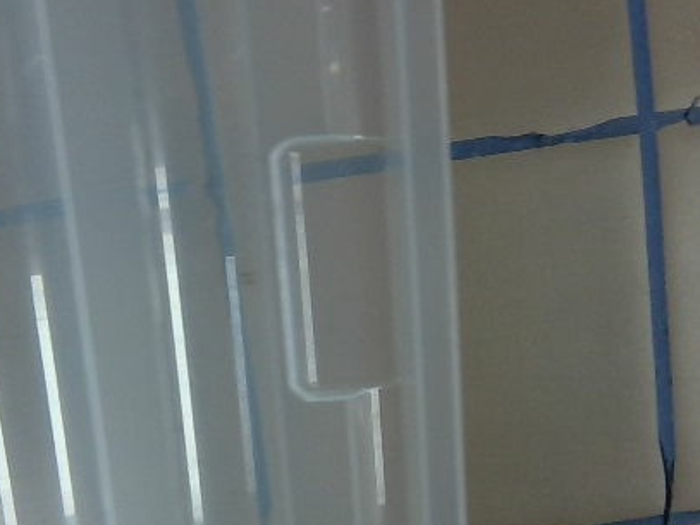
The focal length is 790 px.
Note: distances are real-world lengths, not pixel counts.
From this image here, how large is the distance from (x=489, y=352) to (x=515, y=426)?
51mm

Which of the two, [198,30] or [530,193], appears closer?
[198,30]

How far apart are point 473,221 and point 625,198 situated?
9.1 centimetres

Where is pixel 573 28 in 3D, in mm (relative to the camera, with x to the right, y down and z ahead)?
(126, -132, 470)

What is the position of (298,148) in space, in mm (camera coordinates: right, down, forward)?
(-30, -65, 461)

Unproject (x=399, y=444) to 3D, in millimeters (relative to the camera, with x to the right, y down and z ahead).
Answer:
(31, 113, 491)

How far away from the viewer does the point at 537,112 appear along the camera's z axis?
475 millimetres

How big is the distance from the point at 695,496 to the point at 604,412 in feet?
0.28

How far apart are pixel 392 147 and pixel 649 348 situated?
0.20 m

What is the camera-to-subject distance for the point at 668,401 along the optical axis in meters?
0.51

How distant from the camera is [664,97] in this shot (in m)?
0.48

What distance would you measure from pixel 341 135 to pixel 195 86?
0.286ft

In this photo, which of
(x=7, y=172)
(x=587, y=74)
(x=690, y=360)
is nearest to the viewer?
(x=7, y=172)

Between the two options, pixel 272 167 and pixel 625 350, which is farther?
pixel 625 350

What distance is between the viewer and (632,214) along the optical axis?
1.604 ft

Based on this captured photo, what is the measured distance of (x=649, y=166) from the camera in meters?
0.49

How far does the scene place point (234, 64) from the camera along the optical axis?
17.76 inches

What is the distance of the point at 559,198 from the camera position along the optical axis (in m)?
0.48

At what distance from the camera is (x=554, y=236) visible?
48.5 cm

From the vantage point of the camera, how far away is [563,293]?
1.609ft

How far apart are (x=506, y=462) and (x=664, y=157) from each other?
20.6cm

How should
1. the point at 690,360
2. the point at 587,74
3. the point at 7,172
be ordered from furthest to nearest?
the point at 690,360, the point at 587,74, the point at 7,172

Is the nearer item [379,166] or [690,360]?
[379,166]
